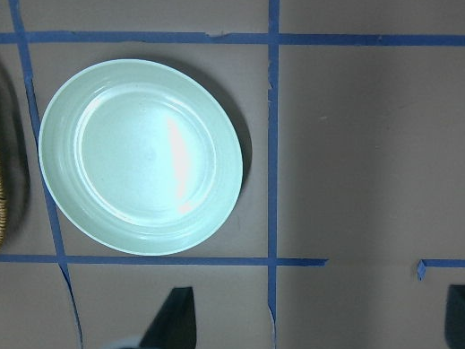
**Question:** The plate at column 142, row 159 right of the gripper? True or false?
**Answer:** false

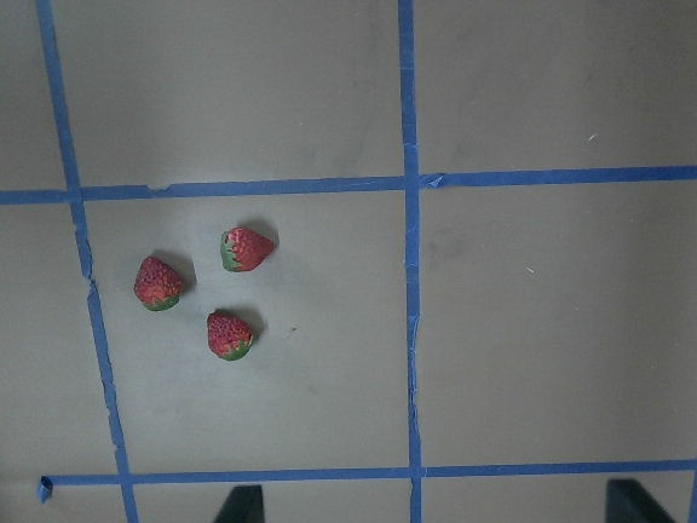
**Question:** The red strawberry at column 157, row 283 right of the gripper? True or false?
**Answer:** false

